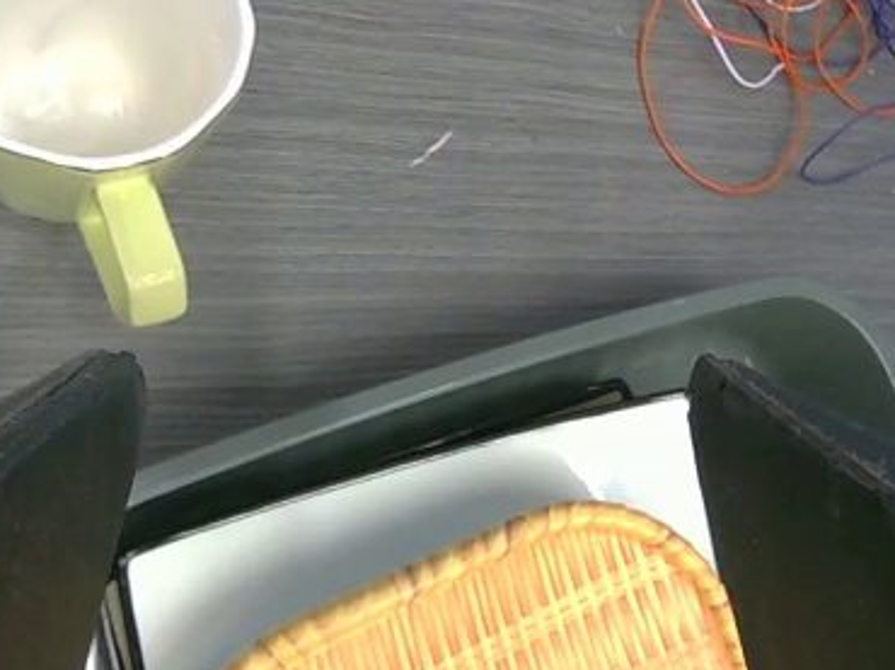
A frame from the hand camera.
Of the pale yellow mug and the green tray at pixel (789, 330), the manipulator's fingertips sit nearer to the pale yellow mug.
